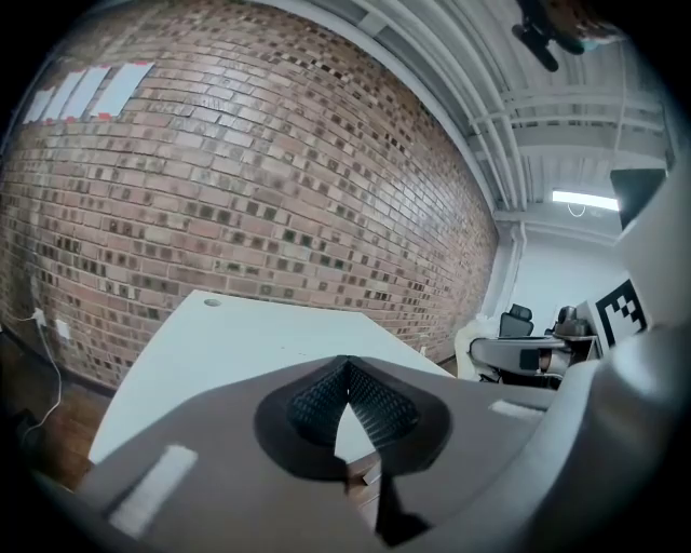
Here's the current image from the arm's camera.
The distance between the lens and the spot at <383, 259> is 92.4 cm.
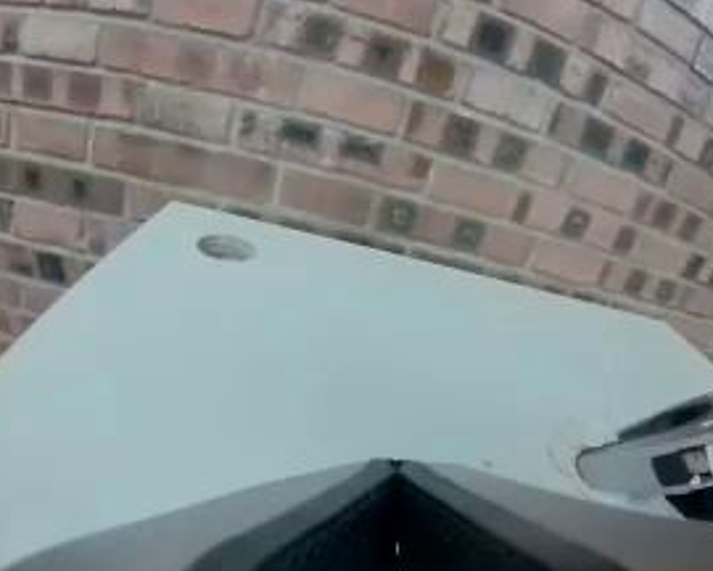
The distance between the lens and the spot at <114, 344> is 23.6 cm.
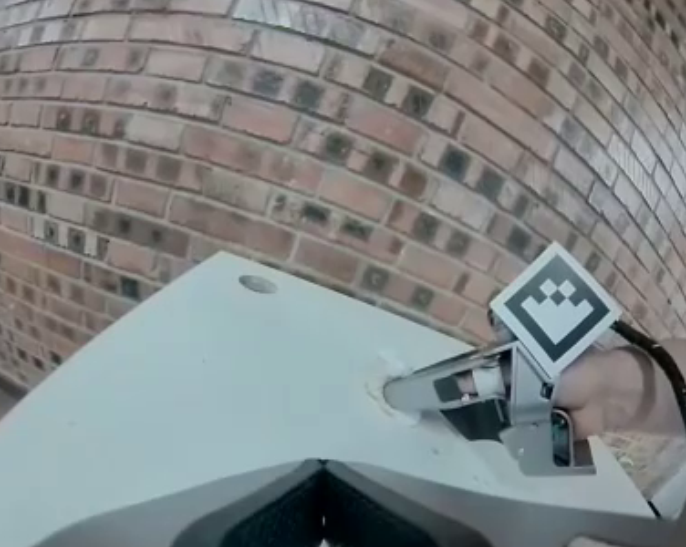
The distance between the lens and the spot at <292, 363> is 24.5 cm.
